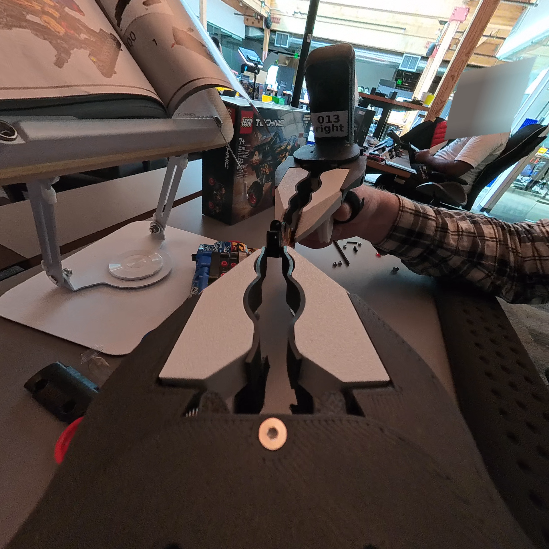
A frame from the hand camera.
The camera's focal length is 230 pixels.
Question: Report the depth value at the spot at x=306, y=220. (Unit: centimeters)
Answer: About 19.0 centimeters.

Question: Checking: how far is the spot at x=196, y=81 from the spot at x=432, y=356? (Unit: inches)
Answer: About 14.9 inches.

